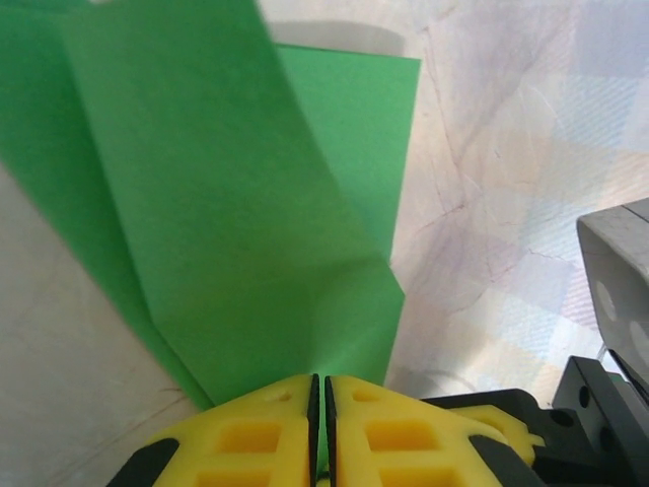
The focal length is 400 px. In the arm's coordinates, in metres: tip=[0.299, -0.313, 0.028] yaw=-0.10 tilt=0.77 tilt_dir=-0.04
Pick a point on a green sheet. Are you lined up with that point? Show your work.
Green sheet: at (265, 279)
Spot straight below the gripper: (297, 377)
Offset right in the image ≈ -0.009 m
Offset up in the image ≈ 0.032 m
Image right, in the arm's axes = (cos(yaw), sin(yaw)) = (cos(-0.10), sin(-0.10)) = (0.995, -0.100)
Image up, in the arm's axes = (-sin(yaw), cos(yaw)) = (0.100, 0.995)
Move = offset right · image right + offset up · image up = -0.009 · (0.995, -0.100) + 0.032 · (0.100, 0.995) = (-0.006, 0.033) m
Target = tip + move = (0.299, -0.313) + (-0.006, 0.033) = (0.293, -0.280) m
Distance to move = √((-0.006)² + 0.033²) = 0.034 m
Lined up (within 0.02 m)? 0.034 ≥ 0.02, so no
